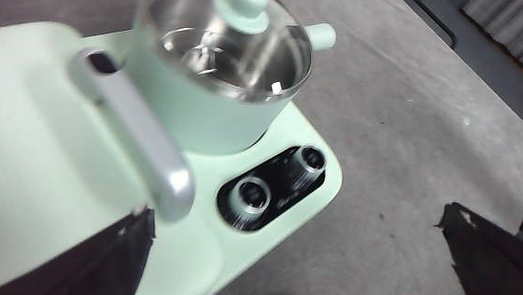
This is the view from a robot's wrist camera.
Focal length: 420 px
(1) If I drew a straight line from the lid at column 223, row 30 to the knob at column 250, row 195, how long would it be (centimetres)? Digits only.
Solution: 14.4
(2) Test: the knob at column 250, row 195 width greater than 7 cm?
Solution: no
